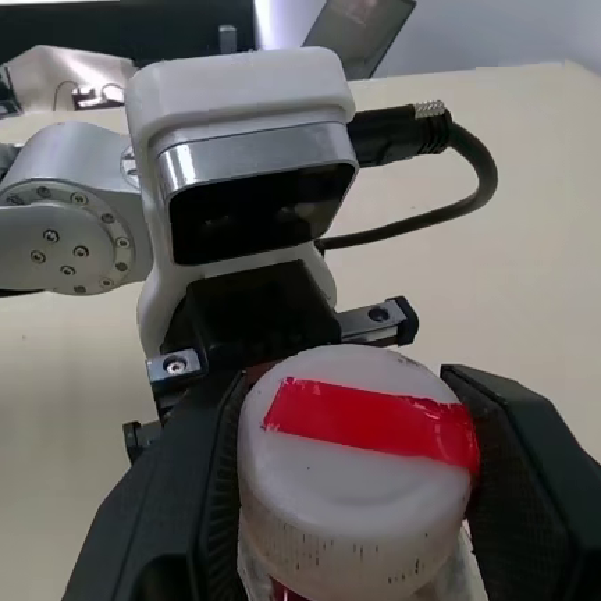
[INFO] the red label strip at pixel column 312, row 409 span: 31 mm
